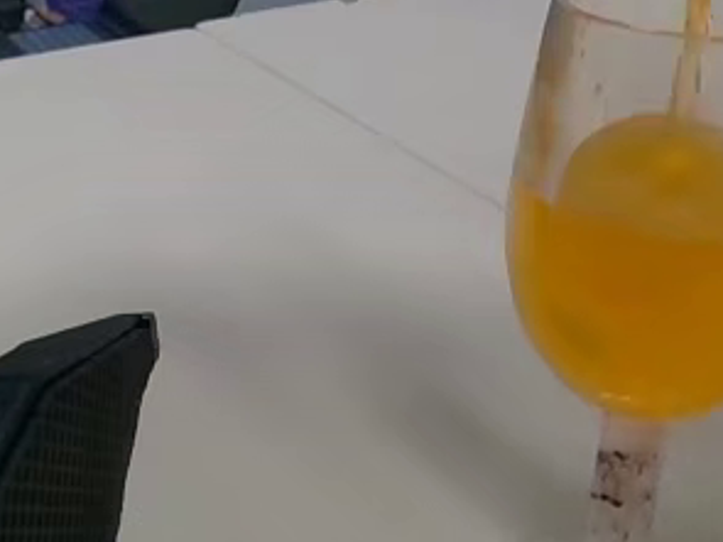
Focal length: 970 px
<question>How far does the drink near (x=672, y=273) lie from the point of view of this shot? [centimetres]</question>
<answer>Depth: 17.8 centimetres.</answer>
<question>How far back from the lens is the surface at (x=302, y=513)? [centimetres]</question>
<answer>It's roughly 30.3 centimetres from the lens.</answer>
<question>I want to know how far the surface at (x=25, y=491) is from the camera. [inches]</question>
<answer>Depth: 2.7 inches.</answer>
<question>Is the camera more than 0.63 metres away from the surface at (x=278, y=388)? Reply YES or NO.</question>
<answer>NO.</answer>
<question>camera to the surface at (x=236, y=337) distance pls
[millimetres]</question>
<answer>It's about 385 millimetres away.</answer>
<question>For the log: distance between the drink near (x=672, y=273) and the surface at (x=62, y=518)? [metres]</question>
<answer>Roughly 0.132 metres in a straight line.</answer>
